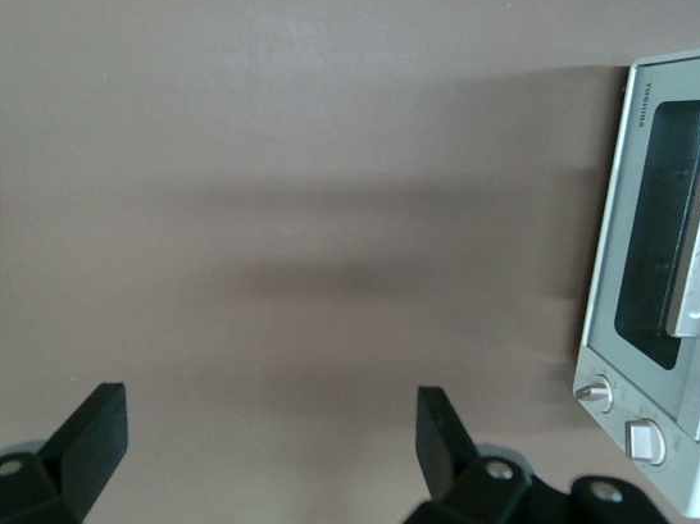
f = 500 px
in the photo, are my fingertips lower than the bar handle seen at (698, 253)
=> Yes.
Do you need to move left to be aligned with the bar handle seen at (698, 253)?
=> no
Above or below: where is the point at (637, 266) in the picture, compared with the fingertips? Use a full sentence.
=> In the picture, the point at (637, 266) is above the fingertips.
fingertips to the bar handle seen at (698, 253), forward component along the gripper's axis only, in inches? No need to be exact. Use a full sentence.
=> For the fingertips to be even with the bar handle seen at (698, 253), the arm must advance 8 in.
